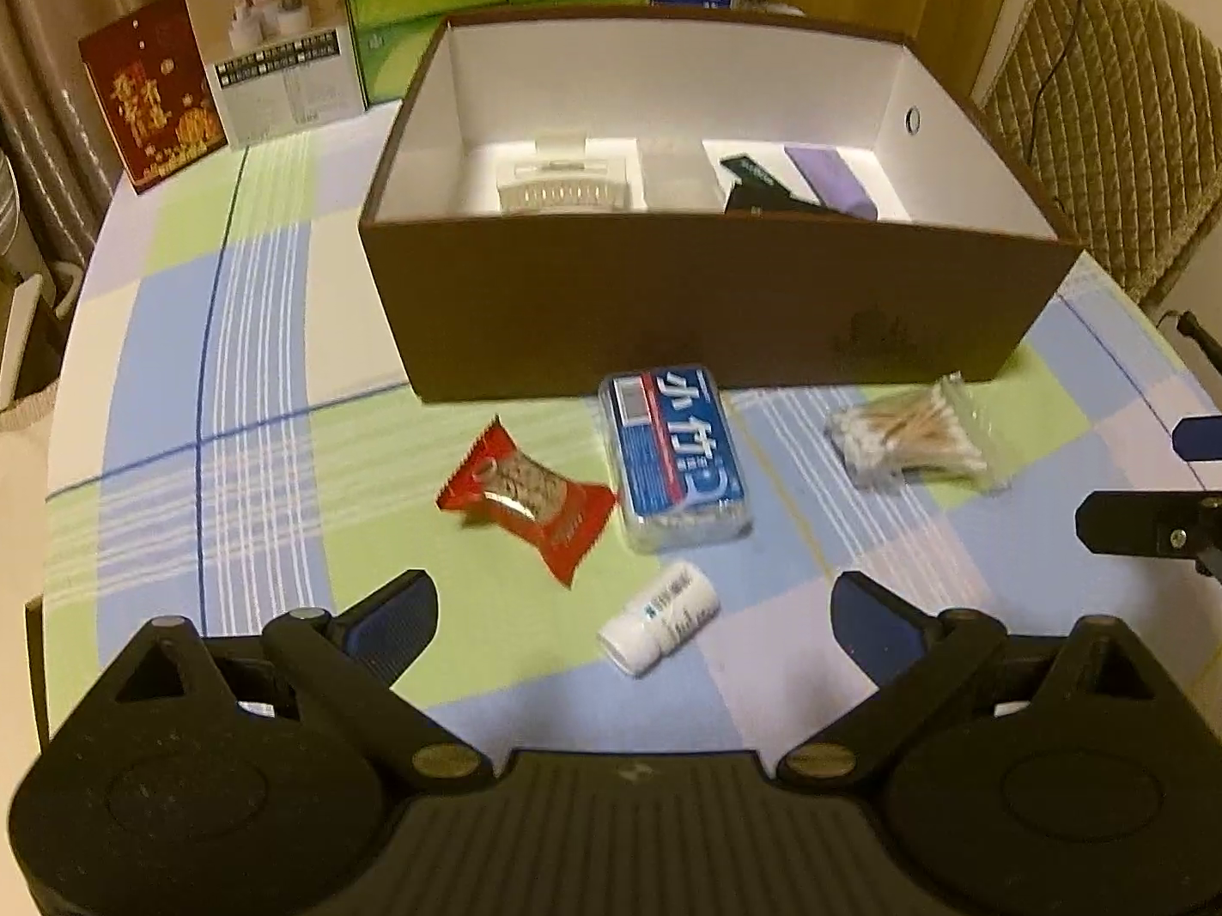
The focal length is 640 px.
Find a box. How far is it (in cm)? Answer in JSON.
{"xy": [700, 306], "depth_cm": 28.0}
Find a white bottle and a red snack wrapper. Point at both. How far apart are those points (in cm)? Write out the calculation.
White bottle: at (661, 628), depth ≈ 24.1 cm
Red snack wrapper: at (528, 500), depth ≈ 26.8 cm
Gap across the image ≈ 7.3 cm
Depth gap = 26.8 − 24.1 = 2.7 cm
Total distance = √(gap across the image² + depth gap²) = √(7.3² + 2.7²) = 7.8 cm
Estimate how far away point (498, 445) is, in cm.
28.8
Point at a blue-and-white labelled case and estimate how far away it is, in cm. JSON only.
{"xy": [678, 461], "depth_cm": 28.0}
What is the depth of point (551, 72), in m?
0.407
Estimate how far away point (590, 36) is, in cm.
38.4
